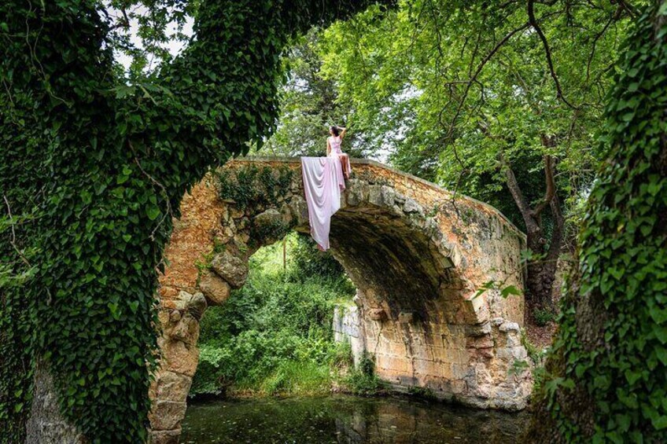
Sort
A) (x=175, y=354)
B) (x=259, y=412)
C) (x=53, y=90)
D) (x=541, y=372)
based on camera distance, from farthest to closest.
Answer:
1. (x=259, y=412)
2. (x=175, y=354)
3. (x=53, y=90)
4. (x=541, y=372)

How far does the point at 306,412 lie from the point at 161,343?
14.6 ft

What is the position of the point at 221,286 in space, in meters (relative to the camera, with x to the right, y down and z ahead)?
(-1.41, 0.81, 5.91)

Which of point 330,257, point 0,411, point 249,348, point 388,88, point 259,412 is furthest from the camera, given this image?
point 330,257

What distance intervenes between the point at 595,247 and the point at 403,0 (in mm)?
4970

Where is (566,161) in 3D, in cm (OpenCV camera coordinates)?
(385, -100, 774)

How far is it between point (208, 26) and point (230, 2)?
26 cm

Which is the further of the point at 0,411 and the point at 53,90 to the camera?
the point at 0,411

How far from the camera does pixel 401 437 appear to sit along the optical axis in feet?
24.9

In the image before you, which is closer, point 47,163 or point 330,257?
point 47,163

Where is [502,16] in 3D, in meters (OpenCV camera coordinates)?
(1.79, -2.17, 4.96)

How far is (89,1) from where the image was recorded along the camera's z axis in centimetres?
312

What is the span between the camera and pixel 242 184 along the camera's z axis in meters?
6.23

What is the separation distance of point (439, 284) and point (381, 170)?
3042 millimetres

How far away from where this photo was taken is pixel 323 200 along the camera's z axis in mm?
6891

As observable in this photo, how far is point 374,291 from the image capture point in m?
11.3

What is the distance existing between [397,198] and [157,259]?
4828 mm

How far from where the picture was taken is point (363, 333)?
11875mm

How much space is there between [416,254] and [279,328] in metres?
4.67

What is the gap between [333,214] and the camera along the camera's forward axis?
25.5 ft

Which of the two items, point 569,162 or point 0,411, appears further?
point 569,162

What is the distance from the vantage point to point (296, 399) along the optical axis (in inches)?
395

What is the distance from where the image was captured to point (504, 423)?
27.4 ft
